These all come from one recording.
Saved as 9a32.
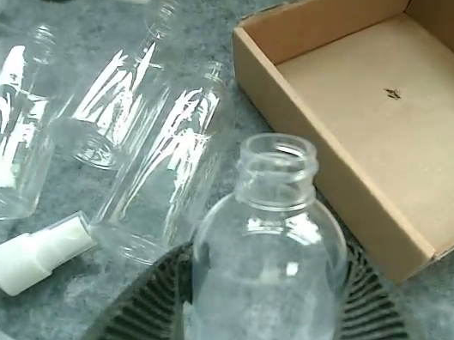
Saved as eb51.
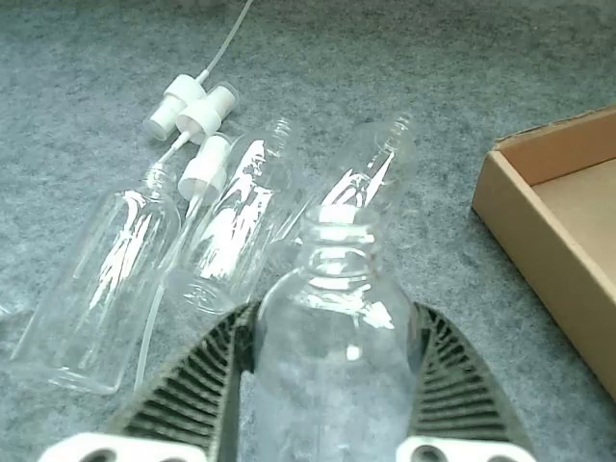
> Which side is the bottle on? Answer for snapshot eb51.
Left
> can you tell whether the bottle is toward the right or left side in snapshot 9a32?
Left
